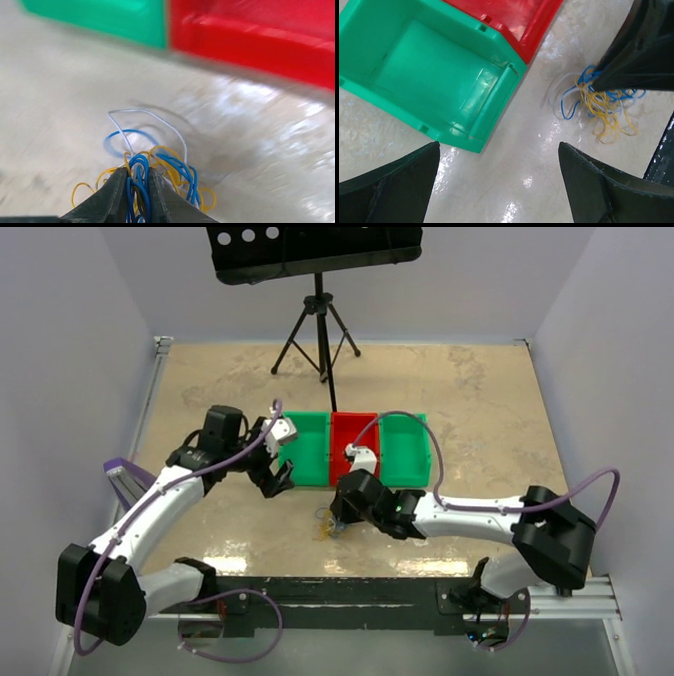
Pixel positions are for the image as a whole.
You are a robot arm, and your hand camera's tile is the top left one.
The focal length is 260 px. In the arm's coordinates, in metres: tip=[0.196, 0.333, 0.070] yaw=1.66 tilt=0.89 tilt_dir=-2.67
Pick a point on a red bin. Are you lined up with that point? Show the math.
Red bin: at (255, 25)
Where the gripper would land if lowered straight down: (164, 163)
Error right in the picture ≈ 0.060 m
Error up in the picture ≈ 0.077 m
Picture right, in the arm's axes = (cos(yaw), sin(yaw)) = (cos(1.66), sin(1.66)) = (-0.089, 0.996)
Picture up, in the arm's axes = (-sin(yaw), cos(yaw)) = (-0.996, -0.089)
Move = error right × picture right + error up × picture up = 0.060 × (-0.089, 0.996) + 0.077 × (-0.996, -0.089) = (-0.082, 0.053) m
Goal = tip + move = (0.196, 0.333) + (-0.082, 0.053) = (0.114, 0.386) m
Length of the move = √((-0.082)² + 0.053²) = 0.098 m
Lined up (within 0.02 m)? 0.098 ≥ 0.02, so no
